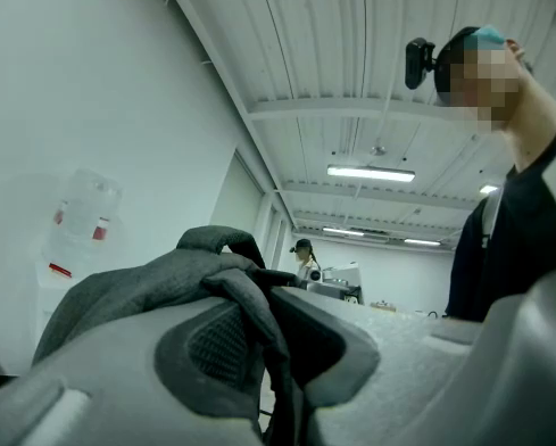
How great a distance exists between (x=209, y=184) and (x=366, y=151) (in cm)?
205.4

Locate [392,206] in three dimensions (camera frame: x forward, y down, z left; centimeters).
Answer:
(336.9, -31.5, -248.0)

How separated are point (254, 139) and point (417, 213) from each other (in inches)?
151.64

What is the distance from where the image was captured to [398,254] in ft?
15.352

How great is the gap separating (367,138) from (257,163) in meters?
1.578

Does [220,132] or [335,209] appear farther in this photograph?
[335,209]

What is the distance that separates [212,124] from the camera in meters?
1.426

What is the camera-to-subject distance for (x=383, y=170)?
192.2 centimetres

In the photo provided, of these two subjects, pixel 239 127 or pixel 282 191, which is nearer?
pixel 239 127

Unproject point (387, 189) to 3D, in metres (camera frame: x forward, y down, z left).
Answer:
(2.883, -0.584, -2.024)

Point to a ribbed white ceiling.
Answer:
[354, 33]

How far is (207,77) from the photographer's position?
1.195 meters

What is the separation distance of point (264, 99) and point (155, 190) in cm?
150.9

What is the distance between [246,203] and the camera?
2.758m

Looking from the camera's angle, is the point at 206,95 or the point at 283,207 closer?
the point at 206,95

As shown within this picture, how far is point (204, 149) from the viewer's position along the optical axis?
1408mm

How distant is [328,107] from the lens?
1433mm

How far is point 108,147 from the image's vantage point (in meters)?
0.633
